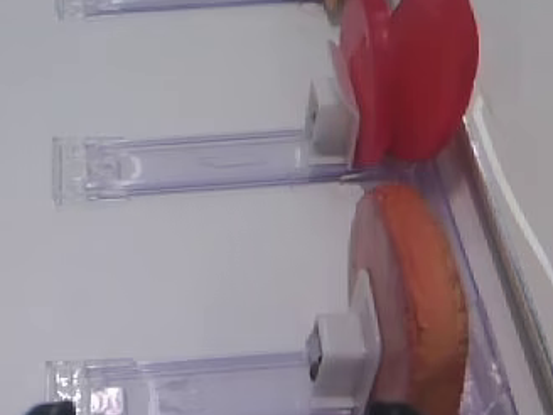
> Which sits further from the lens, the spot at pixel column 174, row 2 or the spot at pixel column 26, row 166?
the spot at pixel column 174, row 2
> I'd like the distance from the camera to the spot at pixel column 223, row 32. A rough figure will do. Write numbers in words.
forty-eight centimetres
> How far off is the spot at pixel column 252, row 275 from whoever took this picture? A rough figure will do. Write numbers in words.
thirty-seven centimetres
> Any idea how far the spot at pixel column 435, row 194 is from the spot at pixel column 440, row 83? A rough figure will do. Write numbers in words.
seven centimetres
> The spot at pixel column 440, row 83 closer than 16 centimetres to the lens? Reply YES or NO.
NO
